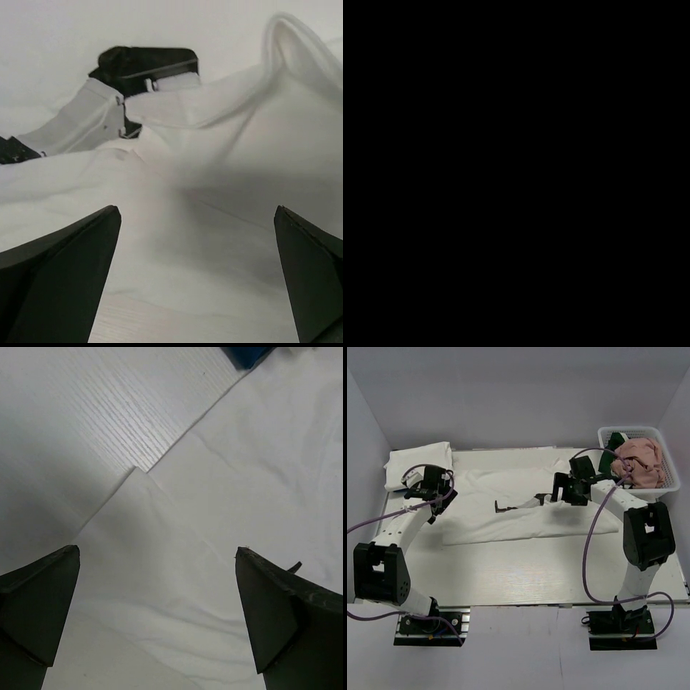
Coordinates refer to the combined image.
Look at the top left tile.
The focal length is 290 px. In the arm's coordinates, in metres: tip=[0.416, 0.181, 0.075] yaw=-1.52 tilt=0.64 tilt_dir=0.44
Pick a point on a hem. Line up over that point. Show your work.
Hem: at (297, 44)
Spot straight below the gripper: (222, 181)
Error right in the picture ≈ 0.043 m
Error up in the picture ≈ 0.086 m
Picture right, in the arm's axes = (cos(yaw), sin(yaw)) = (cos(-1.52), sin(-1.52)) = (0.051, -0.999)
Picture up, in the arm's axes = (-sin(yaw), cos(yaw)) = (0.999, 0.051)
Move = error right · picture right + error up · picture up = 0.043 · (0.051, -0.999) + 0.086 · (0.999, 0.051) = (0.088, -0.039) m
Target = tip + move = (0.416, 0.181) + (0.088, -0.039) = (0.504, 0.142) m
Length of the move = √(0.088² + (-0.039)²) = 0.096 m
Already lined up (within 0.02 m)? 0.096 ≥ 0.02, so no
